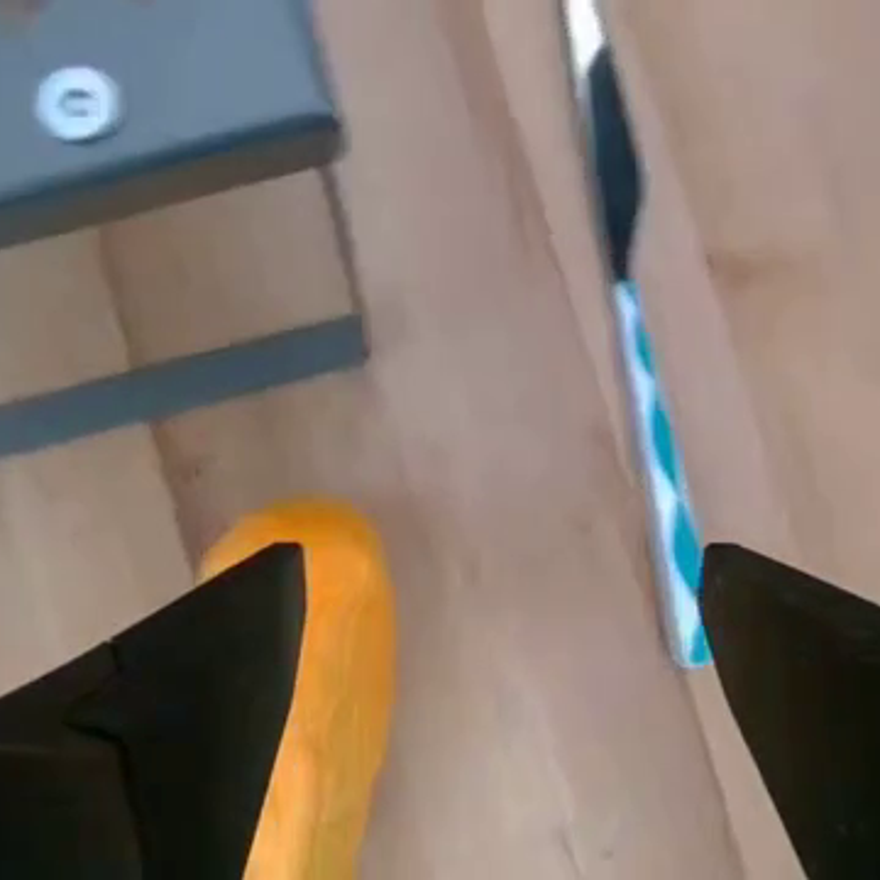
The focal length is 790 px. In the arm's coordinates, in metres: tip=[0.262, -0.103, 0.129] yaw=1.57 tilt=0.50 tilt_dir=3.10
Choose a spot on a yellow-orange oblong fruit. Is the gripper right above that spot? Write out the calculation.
Yellow-orange oblong fruit: pixel (309, 842)
Going straight down, the gripper lands at: (461, 576)
Gap right in the picture ≈ -0.040 m
Gap up in the picture ≈ -0.063 m
Picture right, in the arm's axes = (cos(yaw), sin(yaw)) = (cos(1.57), sin(1.57)) = (0.001, 1.000)
Picture up, in the arm's axes = (-sin(yaw), cos(yaw)) = (-1.000, 0.001)
Move = gap right * picture right + gap up * picture up = -0.040 * (0.001, 1.000) + (-0.063) * (-1.000, 0.001) = (0.063, -0.040) m
New position = tip + move = (0.262, -0.103) + (0.063, -0.040) = (0.325, -0.143) m
Length of the move = sqrt(0.063^2 + (-0.040)^2) = 0.075 m
Lined up (within 0.02 m)? 0.075 >= 0.02, so no
